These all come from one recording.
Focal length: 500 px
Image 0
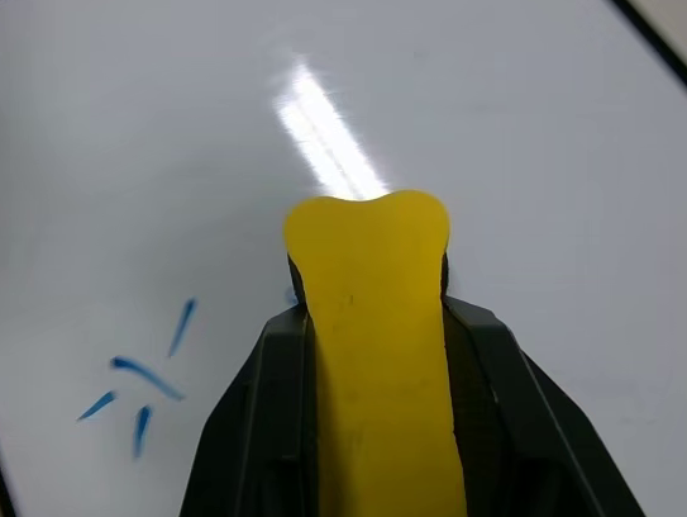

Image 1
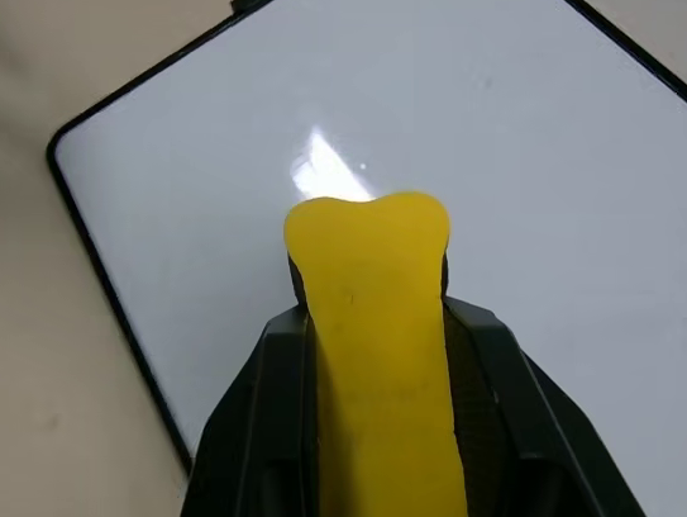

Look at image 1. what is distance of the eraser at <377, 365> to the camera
0.088 metres

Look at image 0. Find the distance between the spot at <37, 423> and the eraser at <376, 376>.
0.097 metres

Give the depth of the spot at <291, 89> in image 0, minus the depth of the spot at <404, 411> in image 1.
0.055 metres

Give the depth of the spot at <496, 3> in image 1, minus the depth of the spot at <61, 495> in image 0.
0.074 metres

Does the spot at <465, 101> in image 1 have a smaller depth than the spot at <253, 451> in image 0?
no

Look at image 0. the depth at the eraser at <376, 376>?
0.086 metres

